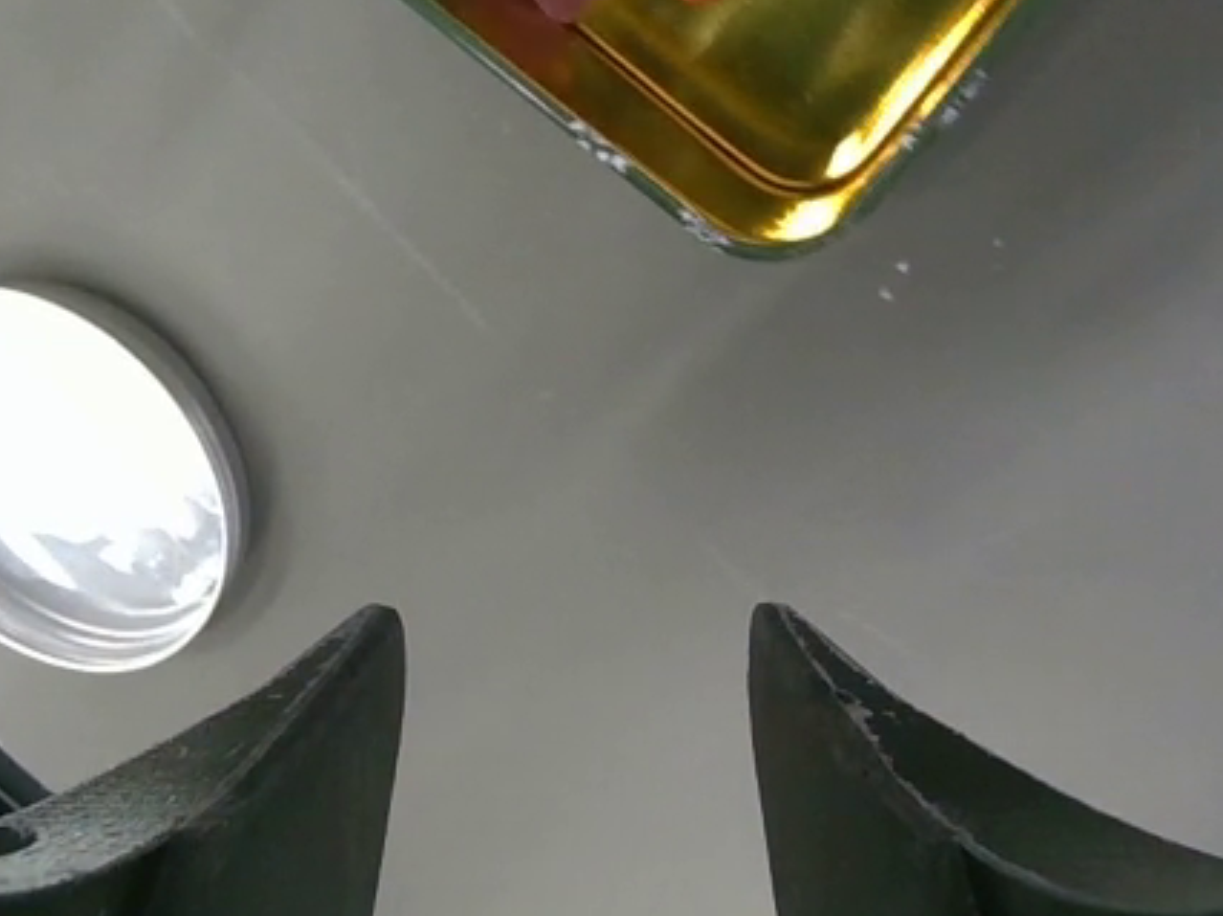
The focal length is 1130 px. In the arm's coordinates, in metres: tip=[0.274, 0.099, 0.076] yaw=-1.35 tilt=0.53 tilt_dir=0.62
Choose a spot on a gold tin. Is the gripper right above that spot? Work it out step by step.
Gold tin: at (765, 104)
Going straight down, the gripper lands at: (656, 459)
Error right in the picture ≈ 0.016 m
Error up in the picture ≈ 0.064 m
Picture right, in the arm's axes = (cos(yaw), sin(yaw)) = (cos(-1.35), sin(-1.35)) = (0.219, -0.976)
Picture up, in the arm's axes = (-sin(yaw), cos(yaw)) = (0.976, 0.219)
Move = error right · picture right + error up · picture up = 0.016 · (0.219, -0.976) + 0.064 · (0.976, 0.219) = (0.066, -0.002) m
Target = tip + move = (0.274, 0.099) + (0.066, -0.002) = (0.340, 0.097) m
Distance to move = √(0.066² + (-0.002)²) = 0.066 m
Lined up (within 0.02 m)? 0.066 ≥ 0.02, so no
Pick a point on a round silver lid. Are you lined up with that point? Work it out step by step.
Round silver lid: at (50, 463)
Going straight down, the gripper lands at: (656, 459)
Error right in the picture ≈ -0.131 m
Error up in the picture ≈ -0.015 m
Picture right, in the arm's axes = (cos(yaw), sin(yaw)) = (cos(-1.35), sin(-1.35)) = (0.219, -0.976)
Picture up, in the arm's axes = (-sin(yaw), cos(yaw)) = (0.976, 0.219)
Move = error right · picture right + error up · picture up = -0.131 · (0.219, -0.976) + (-0.015) · (0.976, 0.219) = (-0.043, 0.125) m
Target = tip + move = (0.274, 0.099) + (-0.043, 0.125) = (0.231, 0.224) m
Distance to move = √((-0.043)² + 0.125²) = 0.132 m
Lined up (within 0.02 m)? 0.132 ≥ 0.02, so no
